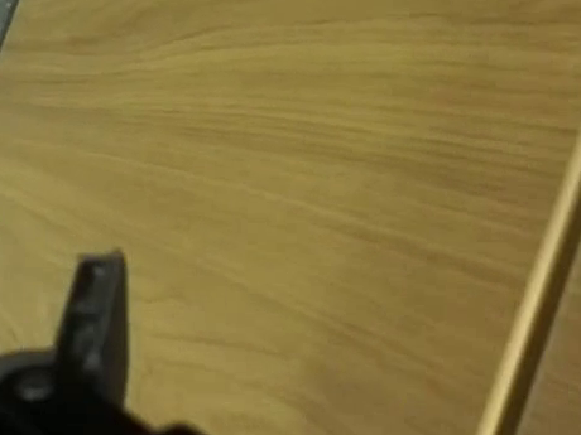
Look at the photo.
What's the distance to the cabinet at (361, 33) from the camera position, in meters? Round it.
0.32
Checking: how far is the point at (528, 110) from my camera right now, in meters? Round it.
0.25
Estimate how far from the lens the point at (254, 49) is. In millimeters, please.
371
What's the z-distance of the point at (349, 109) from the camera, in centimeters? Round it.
31
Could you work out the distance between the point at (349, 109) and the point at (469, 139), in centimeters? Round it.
6
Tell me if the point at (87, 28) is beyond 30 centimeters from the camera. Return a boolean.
true
